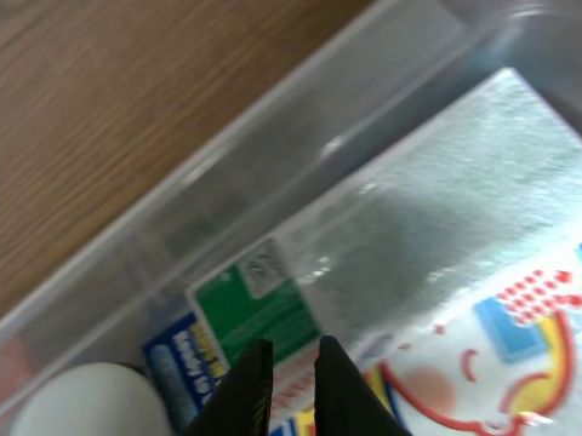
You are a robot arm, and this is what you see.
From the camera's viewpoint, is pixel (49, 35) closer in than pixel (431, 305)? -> No
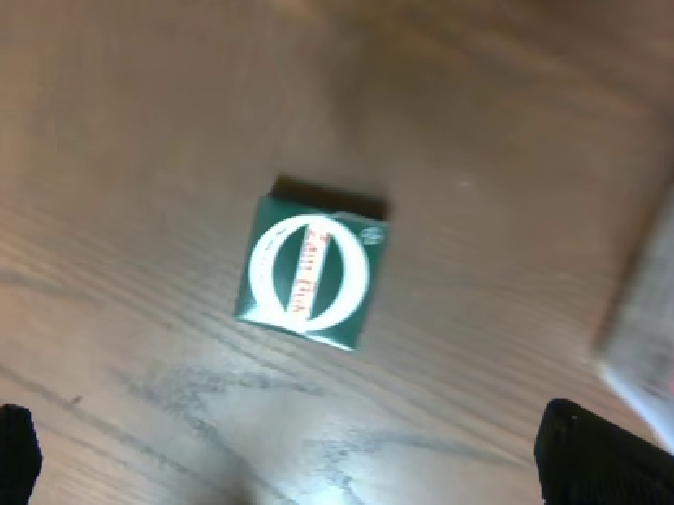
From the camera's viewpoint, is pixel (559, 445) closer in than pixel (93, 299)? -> Yes
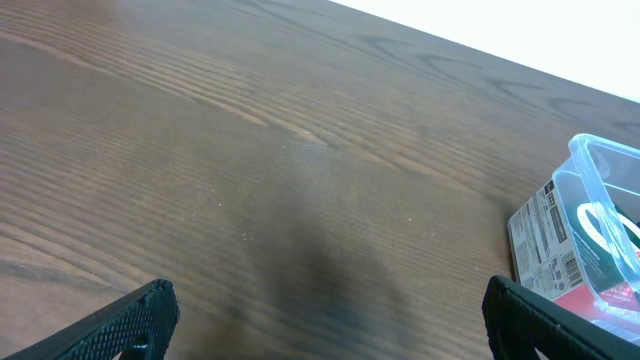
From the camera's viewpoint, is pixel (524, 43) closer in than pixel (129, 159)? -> No
